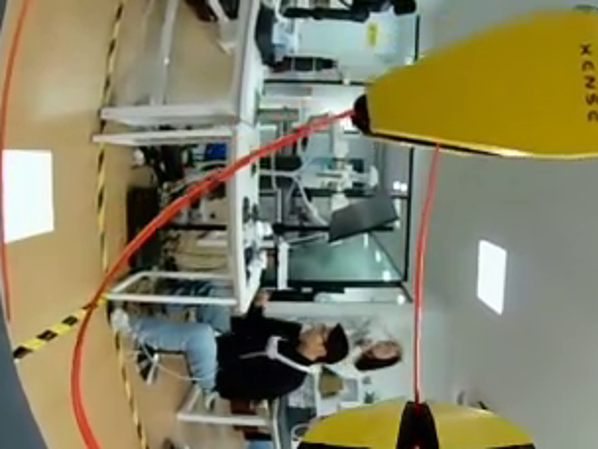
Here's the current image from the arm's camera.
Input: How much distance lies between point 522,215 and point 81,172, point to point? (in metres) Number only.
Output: 2.98
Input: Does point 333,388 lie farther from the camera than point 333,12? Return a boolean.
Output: true
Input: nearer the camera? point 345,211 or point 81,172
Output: point 81,172
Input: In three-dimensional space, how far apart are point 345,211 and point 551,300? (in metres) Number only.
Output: 1.55
